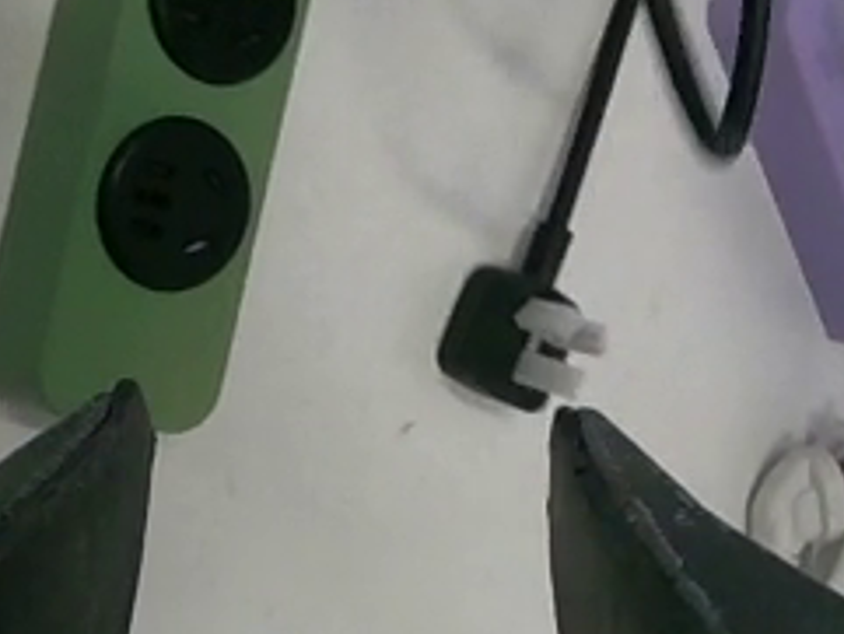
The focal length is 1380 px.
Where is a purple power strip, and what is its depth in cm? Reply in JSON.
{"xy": [838, 145], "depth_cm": 45.4}
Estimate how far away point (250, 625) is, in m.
0.354
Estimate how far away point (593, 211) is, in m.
0.423
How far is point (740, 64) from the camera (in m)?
0.405
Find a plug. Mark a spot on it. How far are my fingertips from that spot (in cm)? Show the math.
Where the fingertips would meet: at (346, 431), depth: about 14.9 cm
Plug: at (513, 345), depth: about 39.1 cm
Ahead = object depth - fingertip depth = 39.1 - 14.9 = 24.2 cm
Right of the fingertips: about 3.8 cm
Down from the fingertips: about 0.4 cm
Distance = sqrt(ahead^2 + right^2 + down^2) = sqrt(24.2^2 + 3.8^2 + 0.4^2) = 24.5 cm
